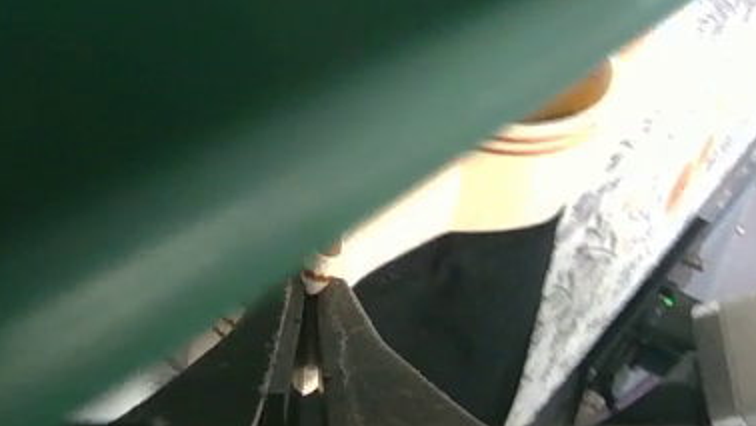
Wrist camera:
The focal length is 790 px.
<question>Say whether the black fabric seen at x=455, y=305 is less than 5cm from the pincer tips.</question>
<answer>no</answer>
